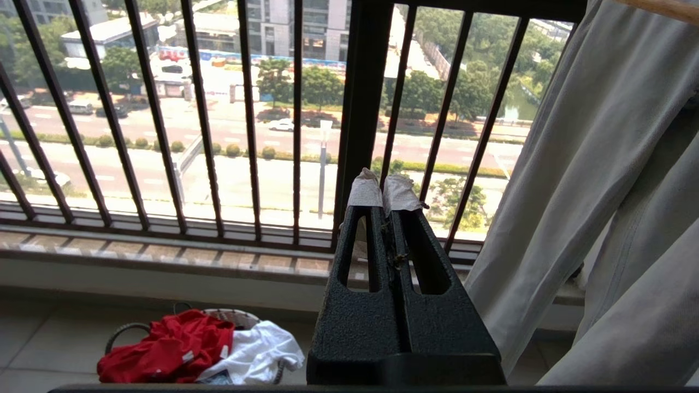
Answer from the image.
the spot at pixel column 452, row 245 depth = 51 in
